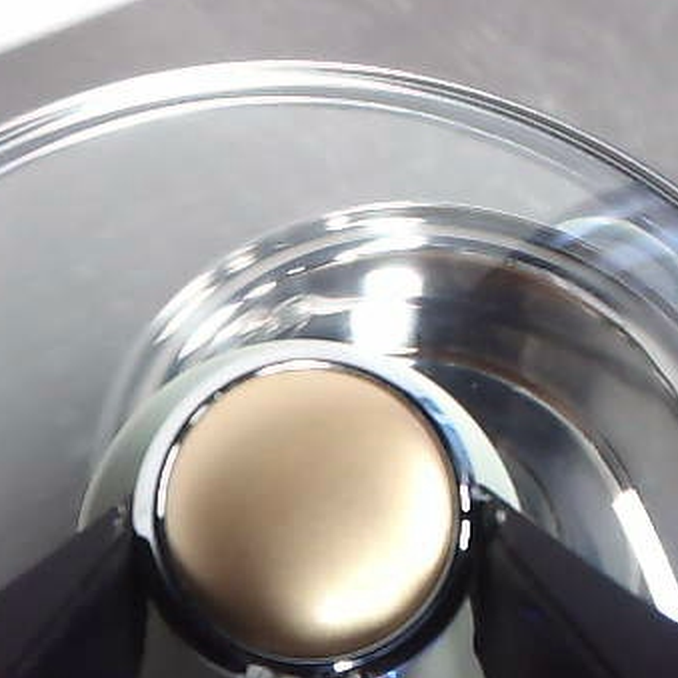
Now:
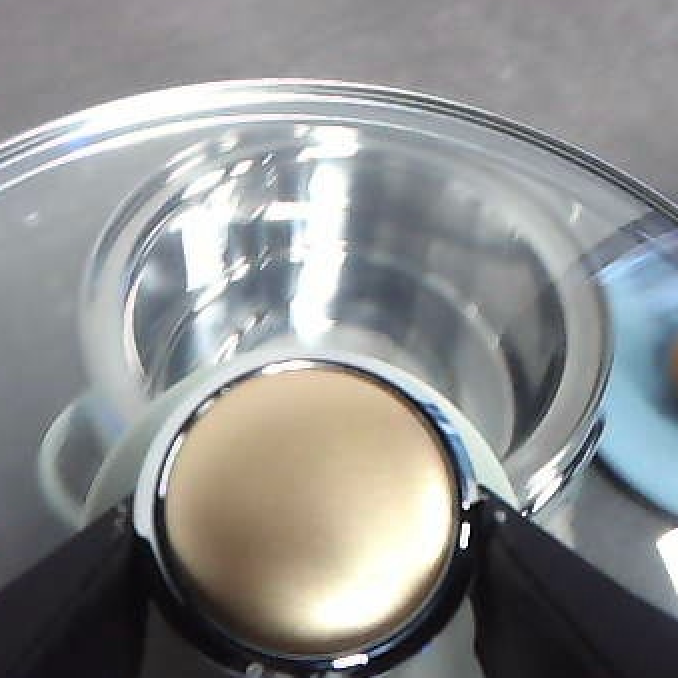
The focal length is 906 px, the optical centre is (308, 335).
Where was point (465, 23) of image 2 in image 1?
[491, 49]
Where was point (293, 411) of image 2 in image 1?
moved
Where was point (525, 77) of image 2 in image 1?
[570, 105]
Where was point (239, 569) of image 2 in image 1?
moved
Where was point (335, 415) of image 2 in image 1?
moved
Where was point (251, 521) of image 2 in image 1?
moved
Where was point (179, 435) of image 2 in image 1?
moved
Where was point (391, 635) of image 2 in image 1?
moved
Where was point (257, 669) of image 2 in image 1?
moved
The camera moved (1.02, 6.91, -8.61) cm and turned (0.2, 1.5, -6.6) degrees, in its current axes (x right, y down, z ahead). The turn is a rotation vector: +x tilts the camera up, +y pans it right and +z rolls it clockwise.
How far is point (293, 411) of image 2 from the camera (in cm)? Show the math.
Match in image 1: it moved, so can't triangulate
Depth by eye ≈ 11.5 cm
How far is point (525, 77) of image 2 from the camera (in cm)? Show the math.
Match in image 1: (570, 105)
Lens distortion: small
Corrected for the turn = (570, 105) rotated by (-0.2, -1.5, 6.6) degrees = (569, 140)
Disparity in y = 140 − 77 = 63 px
Pixels from centre = 140 − 335 = -195 px
Depth = (focal length × move down − pixels from centre × move ahead) ÷ disparity = (906 × 6.91 − (-195) × (-8.61)) ÷ 63 = (6260.46 − 1678.95) ÷ 63 = 4581.51 ÷ 63 = 72.7 cm
